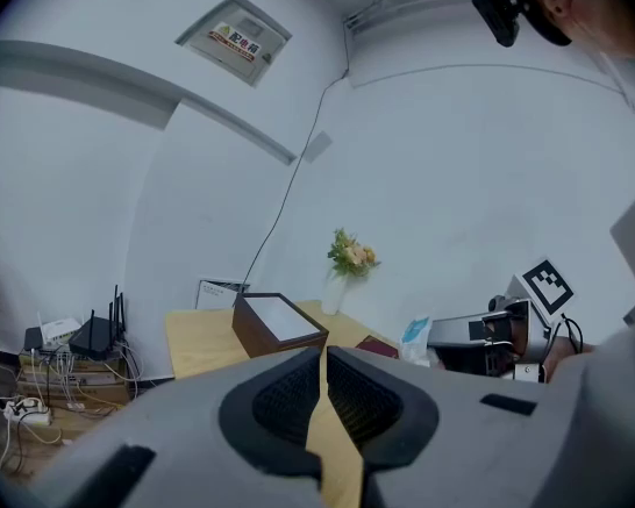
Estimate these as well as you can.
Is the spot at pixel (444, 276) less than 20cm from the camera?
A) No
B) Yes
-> A)
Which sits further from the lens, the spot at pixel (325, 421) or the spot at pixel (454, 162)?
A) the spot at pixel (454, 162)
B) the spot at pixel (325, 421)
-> A)
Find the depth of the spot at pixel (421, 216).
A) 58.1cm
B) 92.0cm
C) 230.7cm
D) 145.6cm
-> A)
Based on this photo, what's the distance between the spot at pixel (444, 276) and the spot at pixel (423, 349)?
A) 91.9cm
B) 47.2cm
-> B)
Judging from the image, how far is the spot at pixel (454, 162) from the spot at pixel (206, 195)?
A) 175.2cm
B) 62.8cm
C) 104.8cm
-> C)
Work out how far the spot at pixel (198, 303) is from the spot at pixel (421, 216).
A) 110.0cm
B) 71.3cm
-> A)
